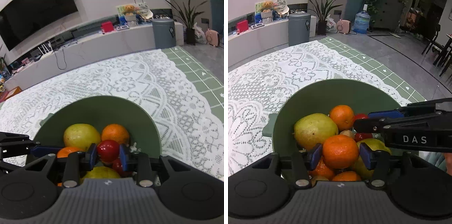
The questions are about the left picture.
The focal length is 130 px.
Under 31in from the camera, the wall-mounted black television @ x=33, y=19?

no

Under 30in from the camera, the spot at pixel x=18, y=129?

yes

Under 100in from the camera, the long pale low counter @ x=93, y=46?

yes

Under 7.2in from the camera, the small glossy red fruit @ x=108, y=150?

yes

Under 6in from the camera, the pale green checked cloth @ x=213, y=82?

no

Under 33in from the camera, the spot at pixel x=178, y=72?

yes

